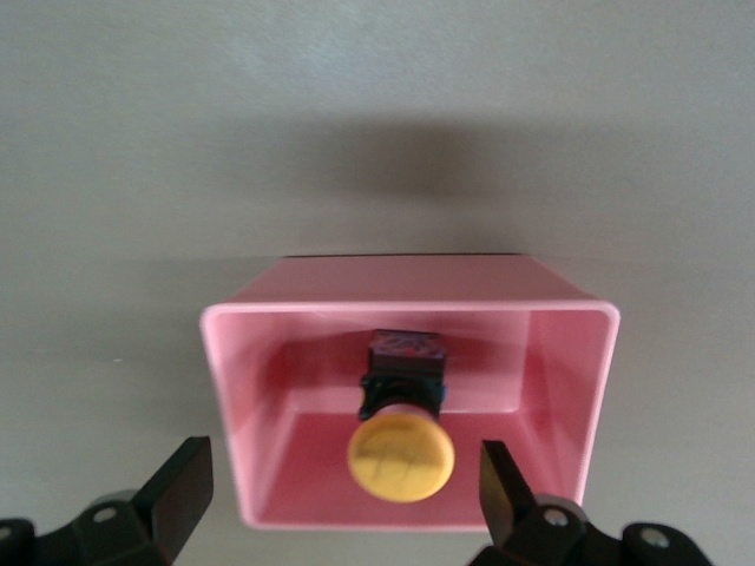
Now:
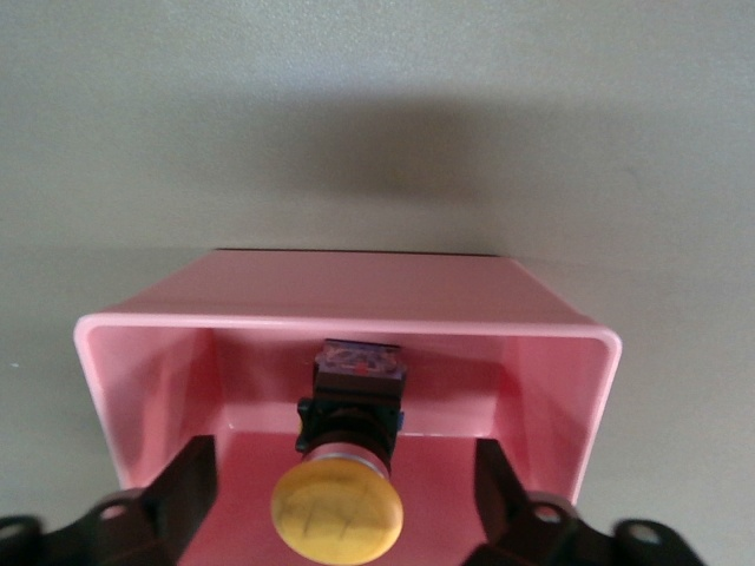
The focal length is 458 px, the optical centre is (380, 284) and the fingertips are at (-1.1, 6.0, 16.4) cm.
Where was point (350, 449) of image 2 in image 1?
[407, 408]
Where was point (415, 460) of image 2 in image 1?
[455, 432]
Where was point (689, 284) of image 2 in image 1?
[684, 273]
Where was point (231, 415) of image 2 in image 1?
[296, 399]
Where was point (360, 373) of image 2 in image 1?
[408, 354]
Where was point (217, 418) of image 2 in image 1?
[285, 400]
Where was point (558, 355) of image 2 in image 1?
[571, 330]
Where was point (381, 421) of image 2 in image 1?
[429, 391]
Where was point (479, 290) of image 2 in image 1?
[505, 279]
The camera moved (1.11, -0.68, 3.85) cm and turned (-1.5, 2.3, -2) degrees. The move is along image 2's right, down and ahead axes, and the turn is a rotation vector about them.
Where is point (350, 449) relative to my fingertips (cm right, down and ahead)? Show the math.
In image 1: (407, 408)
Lens distortion: small
With the camera's turn undone = (407, 408) rotated by (1.5, -2.3, 2) degrees = (384, 396)
Shift in y = 396 - 449 = -53 px
Pixels from centre = 396 - 284 = 112 px
Depth = (focal length × move down - pixels from centre × move ahead) / shift = (458 × (-0.68) - 112 × 3.85) / (-53) = (-311.44 - 431.2) / (-53) = -742.64 / (-53) = 14.0 cm
Right of the camera = (x - centre x) × depth / focal length = (350 - 380) × 14.0 / 458 = -0.9 cm
Down from the camera = (y - centre y) × depth / focal length = (449 - 284) × 14.0 / 458 = 5.0 cm
Offset = (right, down, depth) - fingertips = (-0.9, 5.0, 14.0) - (-1.1, 6.0, 16.4) = (0.2, -1.0, -2.4) cm
Is that point where the fingertips would close? maybe
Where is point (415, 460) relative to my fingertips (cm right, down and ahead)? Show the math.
In image 1: (455, 432)
Lens distortion: small
With the camera's turn undone = (455, 432) rotated by (1.5, -2.3, 2) degrees = (431, 420)
Shift in y = 420 - 460 = -40 px
Pixels from centre = 420 - 284 = 136 px
Depth = (focal length × move down - pixels from centre × move ahead) / shift = (458 × (-0.68) - 136 × 3.85) / (-40) = (-311.44 - 523.6) / (-40) = -835.04 / (-40) = 20.9 cm
Right of the camera = (x - centre x) × depth / focal length = (415 - 380) × 20.9 / 458 = 1.6 cm
Down from the camera = (y - centre y) × depth / focal length = (460 - 284) × 20.9 / 458 = 8.0 cm
Offset = (right, down, depth) - fingertips = (1.6, 8.0, 20.9) - (-1.1, 6.0, 16.4) = (2.7, 2.0, 4.5) cm
Is that point where the fingertips would close? no
